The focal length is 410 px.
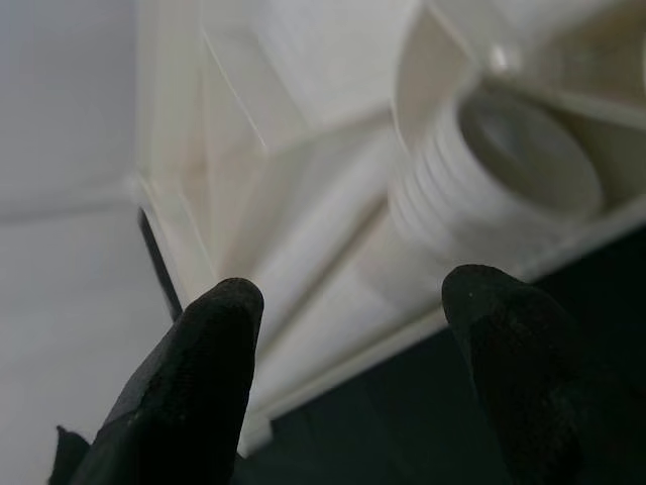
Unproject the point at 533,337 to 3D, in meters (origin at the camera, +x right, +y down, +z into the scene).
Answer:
(0.033, 0.016, 0.067)

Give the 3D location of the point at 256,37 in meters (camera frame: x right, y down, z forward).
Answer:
(-0.048, -0.139, 0.278)

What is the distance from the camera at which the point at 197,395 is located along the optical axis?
6.5 centimetres

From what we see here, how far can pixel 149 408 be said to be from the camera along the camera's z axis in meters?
0.059

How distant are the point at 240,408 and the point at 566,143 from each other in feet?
0.356

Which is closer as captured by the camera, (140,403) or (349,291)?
(140,403)

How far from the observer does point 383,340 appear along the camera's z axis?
0.671ft

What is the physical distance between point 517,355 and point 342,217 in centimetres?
13.9

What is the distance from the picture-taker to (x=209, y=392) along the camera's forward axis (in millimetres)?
67

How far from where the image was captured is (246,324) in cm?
8.9

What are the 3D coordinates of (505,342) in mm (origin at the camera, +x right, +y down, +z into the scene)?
(31, 18, 72)

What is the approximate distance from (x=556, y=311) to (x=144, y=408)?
0.068m

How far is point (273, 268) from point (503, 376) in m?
0.208

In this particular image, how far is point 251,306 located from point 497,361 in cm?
5.3

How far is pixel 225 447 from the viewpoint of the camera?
0.071 meters

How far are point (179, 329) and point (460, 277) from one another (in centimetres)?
6.1

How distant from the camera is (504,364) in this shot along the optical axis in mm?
73

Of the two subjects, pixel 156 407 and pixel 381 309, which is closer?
pixel 156 407

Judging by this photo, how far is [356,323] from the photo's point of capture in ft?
0.715

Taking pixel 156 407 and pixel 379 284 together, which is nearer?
pixel 156 407

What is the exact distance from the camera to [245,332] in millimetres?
87
